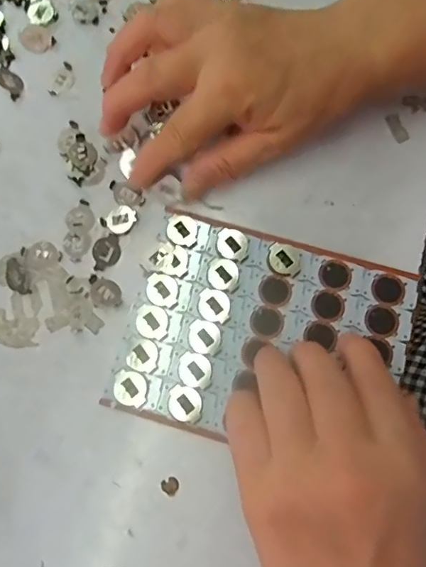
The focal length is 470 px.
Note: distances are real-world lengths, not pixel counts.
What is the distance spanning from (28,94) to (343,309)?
233 mm

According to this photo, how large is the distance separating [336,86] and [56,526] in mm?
267

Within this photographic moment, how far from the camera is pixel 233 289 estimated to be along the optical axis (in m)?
0.260

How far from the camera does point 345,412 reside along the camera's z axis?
19.4cm

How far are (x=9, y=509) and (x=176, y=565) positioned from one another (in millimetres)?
89

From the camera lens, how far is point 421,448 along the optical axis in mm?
185

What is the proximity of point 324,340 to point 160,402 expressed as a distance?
0.310 feet

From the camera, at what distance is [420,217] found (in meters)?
0.276

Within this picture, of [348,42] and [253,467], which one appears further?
[348,42]

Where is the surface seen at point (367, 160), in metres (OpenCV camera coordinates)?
(0.093, -0.075, 0.283)

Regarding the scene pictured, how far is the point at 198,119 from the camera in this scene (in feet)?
0.794

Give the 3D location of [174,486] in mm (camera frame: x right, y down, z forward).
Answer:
(-20, 104, 242)

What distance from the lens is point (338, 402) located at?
199mm

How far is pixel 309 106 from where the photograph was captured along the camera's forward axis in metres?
0.245

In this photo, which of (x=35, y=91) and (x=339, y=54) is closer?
(x=339, y=54)

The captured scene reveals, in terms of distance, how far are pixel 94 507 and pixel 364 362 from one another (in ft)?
0.502

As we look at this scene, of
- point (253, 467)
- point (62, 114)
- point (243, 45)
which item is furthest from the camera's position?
point (62, 114)

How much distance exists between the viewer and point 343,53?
23.9cm

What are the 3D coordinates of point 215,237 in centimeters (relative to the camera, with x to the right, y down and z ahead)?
(0.1, -2.7, 26.9)

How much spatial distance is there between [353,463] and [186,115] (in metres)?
0.181

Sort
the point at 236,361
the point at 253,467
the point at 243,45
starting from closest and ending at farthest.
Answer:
the point at 253,467 < the point at 243,45 < the point at 236,361

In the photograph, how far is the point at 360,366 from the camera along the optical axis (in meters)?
0.218

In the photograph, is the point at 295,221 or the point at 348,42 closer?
the point at 348,42
